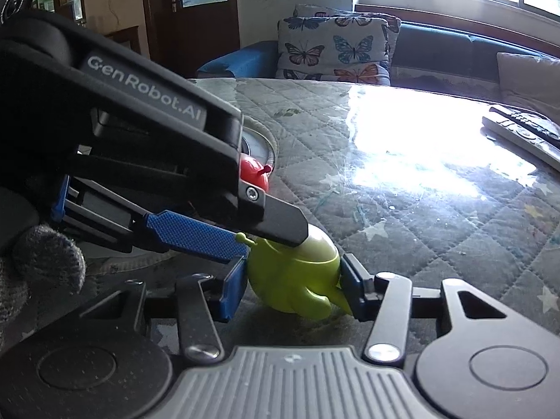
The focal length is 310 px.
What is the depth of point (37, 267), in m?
0.071
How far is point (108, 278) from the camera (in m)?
0.182
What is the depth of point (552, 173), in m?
0.275
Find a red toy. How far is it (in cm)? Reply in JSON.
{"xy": [252, 171], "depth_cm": 21.0}
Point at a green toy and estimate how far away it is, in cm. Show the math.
Location: (298, 279)
Edge pixels: (250, 282), (339, 264)
Size in the image = sqrt((339 - 250)^2 + (282 - 264)^2) = 91 px
True size: about 3.9 cm
Distance = focal length * true size / size in the image = 310 * 3.9 / 91 = 13.3 cm
